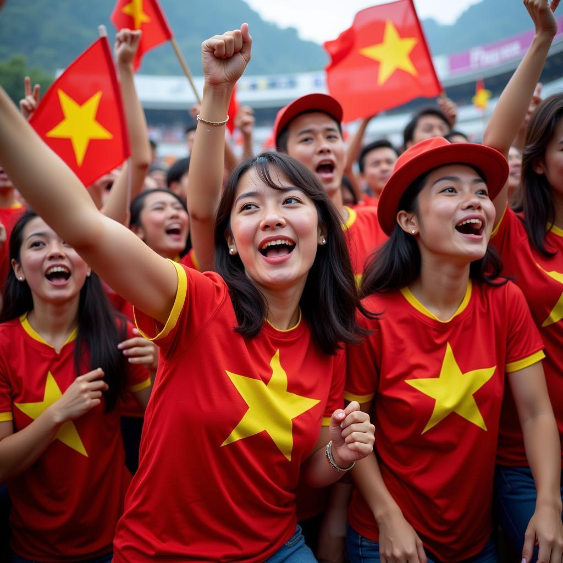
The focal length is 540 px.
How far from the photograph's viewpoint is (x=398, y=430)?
219 cm

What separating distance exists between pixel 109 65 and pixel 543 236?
9.27 ft

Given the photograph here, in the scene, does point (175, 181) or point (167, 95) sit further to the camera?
point (167, 95)

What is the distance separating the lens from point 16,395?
7.63 ft

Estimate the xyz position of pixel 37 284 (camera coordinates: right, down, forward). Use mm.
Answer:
(-1119, 14, 2484)

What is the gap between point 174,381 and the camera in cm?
178

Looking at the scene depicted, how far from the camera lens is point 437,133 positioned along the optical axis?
4680 millimetres

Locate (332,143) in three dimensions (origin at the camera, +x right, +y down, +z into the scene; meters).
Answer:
(0.31, -0.86, 3.35)

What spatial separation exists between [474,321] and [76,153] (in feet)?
8.68

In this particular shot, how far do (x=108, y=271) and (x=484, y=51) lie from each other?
148 feet

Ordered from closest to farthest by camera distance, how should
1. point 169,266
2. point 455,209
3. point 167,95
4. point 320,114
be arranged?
point 169,266, point 455,209, point 320,114, point 167,95

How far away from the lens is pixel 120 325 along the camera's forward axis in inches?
105

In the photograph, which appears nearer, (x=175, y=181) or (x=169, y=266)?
(x=169, y=266)

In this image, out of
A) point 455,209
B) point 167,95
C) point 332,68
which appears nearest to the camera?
point 455,209

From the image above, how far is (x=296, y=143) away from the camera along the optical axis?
3.35 metres

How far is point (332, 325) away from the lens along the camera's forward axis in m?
2.10

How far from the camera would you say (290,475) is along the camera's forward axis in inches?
77.7

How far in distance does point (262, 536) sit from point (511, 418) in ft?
4.21

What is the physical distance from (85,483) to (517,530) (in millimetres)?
1839

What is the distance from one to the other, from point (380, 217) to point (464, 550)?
1439mm

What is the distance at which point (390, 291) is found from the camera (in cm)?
238

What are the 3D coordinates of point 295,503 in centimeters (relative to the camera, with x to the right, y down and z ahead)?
(6, 91, 221)
